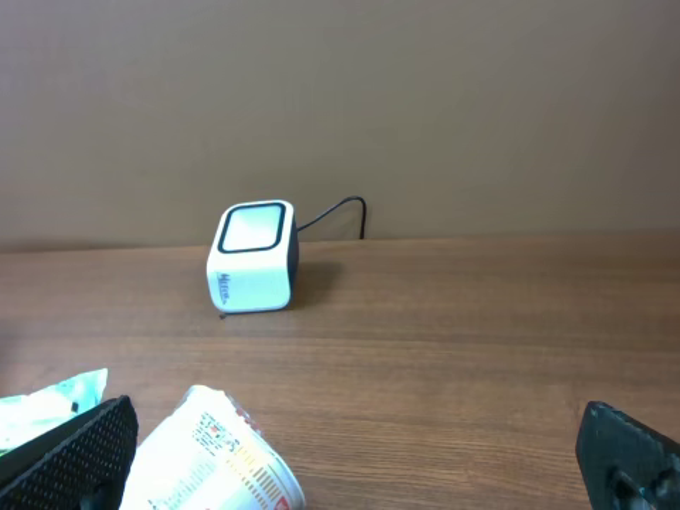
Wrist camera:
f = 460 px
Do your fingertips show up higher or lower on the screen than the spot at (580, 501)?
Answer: higher
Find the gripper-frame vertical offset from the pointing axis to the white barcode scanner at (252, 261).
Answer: 0.138 m down
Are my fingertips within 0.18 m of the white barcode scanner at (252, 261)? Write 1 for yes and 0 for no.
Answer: 0
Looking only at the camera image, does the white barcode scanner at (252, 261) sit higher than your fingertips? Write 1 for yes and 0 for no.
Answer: 1
